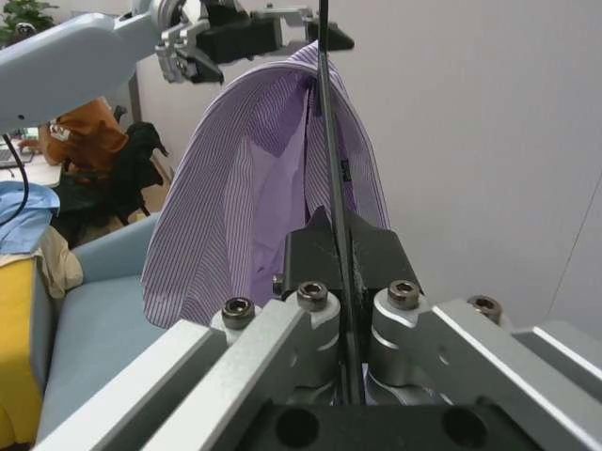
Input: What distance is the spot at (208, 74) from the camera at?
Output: 37.3 centimetres
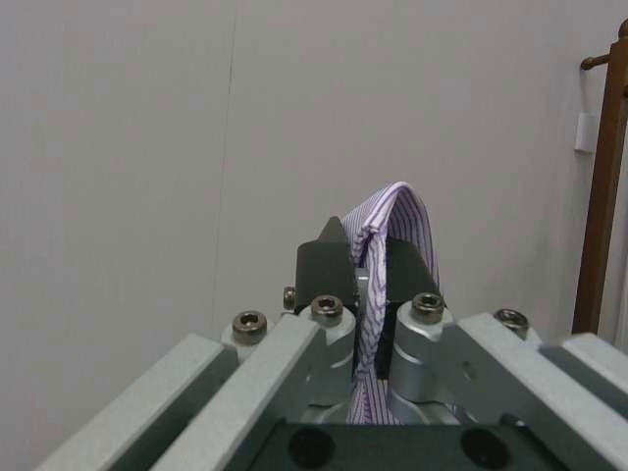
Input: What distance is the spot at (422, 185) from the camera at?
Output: 67.5 centimetres
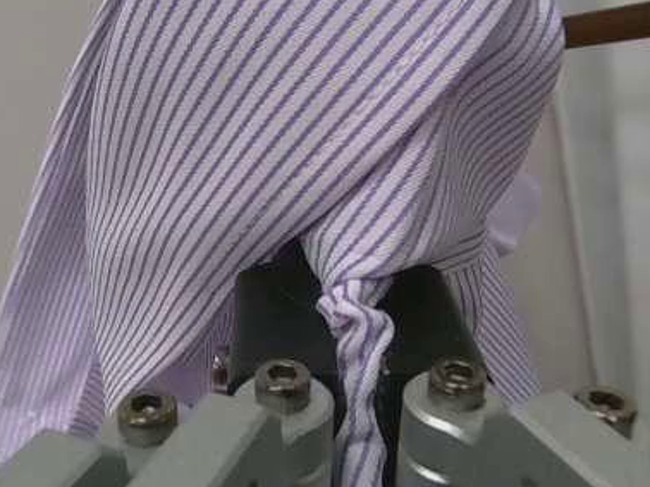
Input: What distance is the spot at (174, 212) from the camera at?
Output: 17.6 centimetres
